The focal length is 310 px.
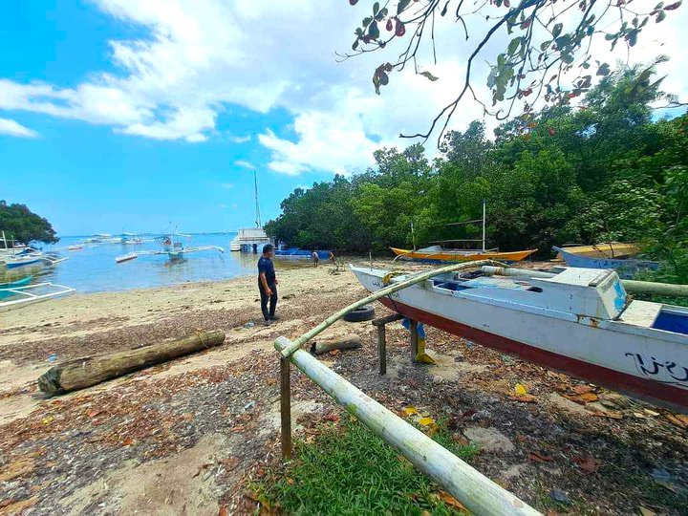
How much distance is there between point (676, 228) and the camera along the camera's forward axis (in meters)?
5.69

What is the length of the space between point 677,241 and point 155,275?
30.5 m

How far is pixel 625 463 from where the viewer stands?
272 centimetres

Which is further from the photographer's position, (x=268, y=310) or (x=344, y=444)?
(x=268, y=310)

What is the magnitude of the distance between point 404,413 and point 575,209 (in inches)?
812

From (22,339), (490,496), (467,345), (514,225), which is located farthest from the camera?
(514,225)

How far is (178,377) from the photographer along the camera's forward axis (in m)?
4.92

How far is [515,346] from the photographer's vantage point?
3.34m

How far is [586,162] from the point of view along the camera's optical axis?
68.0 feet

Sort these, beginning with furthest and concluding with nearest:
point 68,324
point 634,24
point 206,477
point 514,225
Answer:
point 514,225
point 68,324
point 206,477
point 634,24

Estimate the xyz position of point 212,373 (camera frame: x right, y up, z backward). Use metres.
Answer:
(-2.14, -1.87, -5.00)

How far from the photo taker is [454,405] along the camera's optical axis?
371 centimetres

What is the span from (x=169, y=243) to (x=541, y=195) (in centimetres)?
5033

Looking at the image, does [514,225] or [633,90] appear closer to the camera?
[633,90]

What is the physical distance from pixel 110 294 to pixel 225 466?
18.8m

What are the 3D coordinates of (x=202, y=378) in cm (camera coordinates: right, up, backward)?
(-222, -189, -480)

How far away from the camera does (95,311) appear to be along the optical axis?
1295 cm

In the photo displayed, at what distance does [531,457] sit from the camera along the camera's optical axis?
2.83 meters

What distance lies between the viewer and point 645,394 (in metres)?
2.54

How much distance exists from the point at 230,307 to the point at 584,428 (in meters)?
10.4

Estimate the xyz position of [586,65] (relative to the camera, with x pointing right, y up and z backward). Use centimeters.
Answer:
(182, 145, -231)

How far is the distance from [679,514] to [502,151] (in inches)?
1117

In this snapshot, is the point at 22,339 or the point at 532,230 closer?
the point at 22,339
